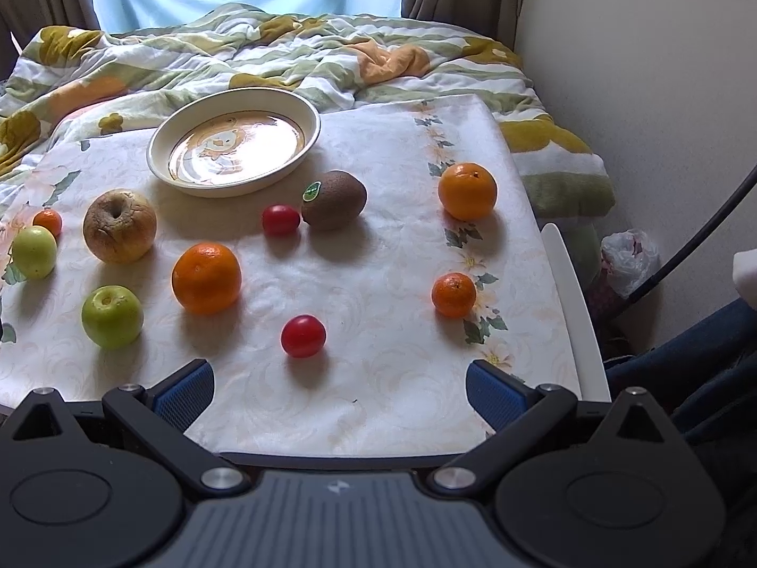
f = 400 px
Judging by the image, how wide do you think the tomato at (302,335) is (centimeters)?
=> 3.2
closest to cam between the empty cream plate at (235,142) and the tomato at (302,335)?
=> tomato
